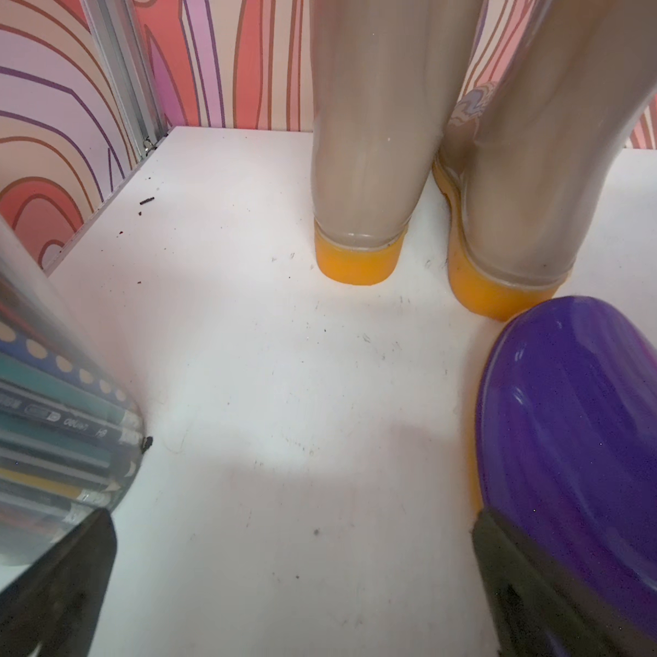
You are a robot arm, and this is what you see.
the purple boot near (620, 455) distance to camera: 12.3 cm
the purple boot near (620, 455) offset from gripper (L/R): right 10.9 cm
